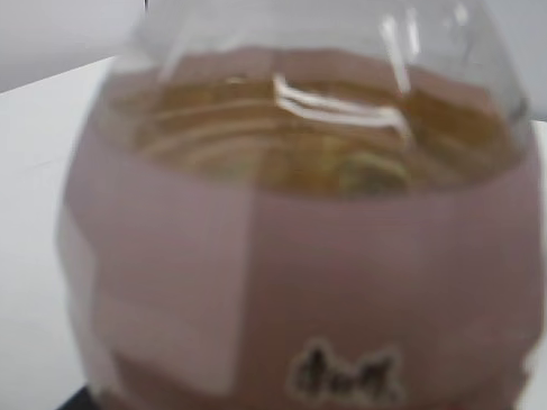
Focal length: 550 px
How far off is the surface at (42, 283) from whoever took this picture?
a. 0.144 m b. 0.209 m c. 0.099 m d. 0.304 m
d
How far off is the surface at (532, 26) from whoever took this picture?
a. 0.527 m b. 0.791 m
a
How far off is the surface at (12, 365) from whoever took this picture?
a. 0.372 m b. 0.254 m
b
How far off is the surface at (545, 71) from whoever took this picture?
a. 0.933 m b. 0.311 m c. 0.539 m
c
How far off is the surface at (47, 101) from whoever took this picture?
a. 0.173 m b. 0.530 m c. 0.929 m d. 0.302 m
b
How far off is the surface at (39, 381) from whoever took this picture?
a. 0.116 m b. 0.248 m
b
